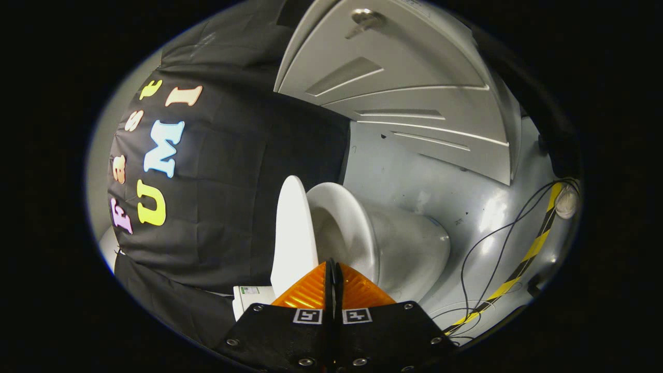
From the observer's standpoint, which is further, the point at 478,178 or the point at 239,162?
the point at 239,162

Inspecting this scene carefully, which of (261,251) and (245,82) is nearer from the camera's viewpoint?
(245,82)

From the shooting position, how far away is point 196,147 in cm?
67.4

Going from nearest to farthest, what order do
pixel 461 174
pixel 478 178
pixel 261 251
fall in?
pixel 478 178 < pixel 461 174 < pixel 261 251

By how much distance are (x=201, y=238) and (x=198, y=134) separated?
0.71 m

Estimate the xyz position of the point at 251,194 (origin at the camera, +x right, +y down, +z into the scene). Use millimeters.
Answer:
(-487, 7, 883)

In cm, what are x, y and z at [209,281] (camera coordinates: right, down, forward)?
(-94.4, 73.9, 80.5)

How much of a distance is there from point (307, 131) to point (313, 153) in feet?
0.53

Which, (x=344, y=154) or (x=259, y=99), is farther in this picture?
(x=344, y=154)

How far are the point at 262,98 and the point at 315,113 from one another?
14.03 inches

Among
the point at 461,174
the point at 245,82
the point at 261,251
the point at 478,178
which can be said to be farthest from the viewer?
the point at 261,251

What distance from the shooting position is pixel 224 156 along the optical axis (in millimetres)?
771

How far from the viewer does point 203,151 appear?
703 millimetres

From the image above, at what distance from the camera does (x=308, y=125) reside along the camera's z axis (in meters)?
0.96

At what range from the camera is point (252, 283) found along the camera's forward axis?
38.02 inches

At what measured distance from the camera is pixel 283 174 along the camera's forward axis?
0.94 m

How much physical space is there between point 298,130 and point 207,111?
603mm

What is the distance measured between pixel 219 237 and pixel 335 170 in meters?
0.90

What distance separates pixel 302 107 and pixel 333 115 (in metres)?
0.22

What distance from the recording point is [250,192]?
87.8cm

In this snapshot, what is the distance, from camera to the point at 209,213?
2.562ft

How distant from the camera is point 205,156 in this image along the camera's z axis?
71.6 cm

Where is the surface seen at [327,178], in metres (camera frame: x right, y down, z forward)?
(-0.063, -0.109, 1.075)
